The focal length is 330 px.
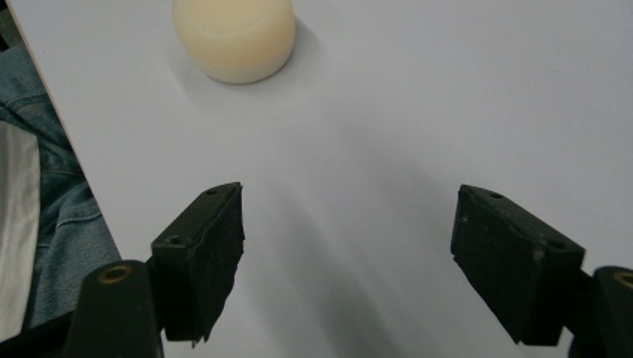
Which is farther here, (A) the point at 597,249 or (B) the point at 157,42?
(B) the point at 157,42

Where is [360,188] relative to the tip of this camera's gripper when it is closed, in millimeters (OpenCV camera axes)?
(13, -2, 45)

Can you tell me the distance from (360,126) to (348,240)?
0.062 m

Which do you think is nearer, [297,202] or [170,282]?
[170,282]

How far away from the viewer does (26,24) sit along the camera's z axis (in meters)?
0.218

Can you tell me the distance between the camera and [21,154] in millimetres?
294

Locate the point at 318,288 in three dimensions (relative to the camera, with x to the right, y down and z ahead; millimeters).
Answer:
(1, 48, 140)

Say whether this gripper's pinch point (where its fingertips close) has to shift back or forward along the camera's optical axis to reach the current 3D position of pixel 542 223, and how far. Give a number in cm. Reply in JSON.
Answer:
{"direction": "back", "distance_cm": 3.9}

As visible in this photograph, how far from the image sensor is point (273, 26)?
168 mm

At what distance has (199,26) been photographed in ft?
0.536

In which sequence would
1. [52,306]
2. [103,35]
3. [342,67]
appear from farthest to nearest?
[52,306], [103,35], [342,67]

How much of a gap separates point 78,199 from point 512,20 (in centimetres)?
36.3

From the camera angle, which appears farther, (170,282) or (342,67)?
(342,67)

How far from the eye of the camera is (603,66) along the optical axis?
0.596 ft

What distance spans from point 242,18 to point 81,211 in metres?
0.223

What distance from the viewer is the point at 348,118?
174 mm

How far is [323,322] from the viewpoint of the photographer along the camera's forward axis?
135 millimetres

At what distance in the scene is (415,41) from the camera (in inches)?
7.66

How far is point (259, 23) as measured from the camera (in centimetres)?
16.5

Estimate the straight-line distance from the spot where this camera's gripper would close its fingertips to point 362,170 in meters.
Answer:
0.051

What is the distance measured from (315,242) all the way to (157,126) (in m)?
0.110

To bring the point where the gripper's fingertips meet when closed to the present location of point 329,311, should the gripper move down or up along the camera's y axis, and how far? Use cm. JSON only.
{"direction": "down", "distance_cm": 4.9}

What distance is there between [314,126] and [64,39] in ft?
0.586

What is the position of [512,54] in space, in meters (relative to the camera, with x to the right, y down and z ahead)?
(0.115, -0.073, 0.188)

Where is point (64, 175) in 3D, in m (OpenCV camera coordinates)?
(-0.242, -0.003, 0.310)

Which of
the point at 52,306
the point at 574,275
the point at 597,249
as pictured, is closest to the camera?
the point at 574,275

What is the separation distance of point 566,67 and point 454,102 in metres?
0.071
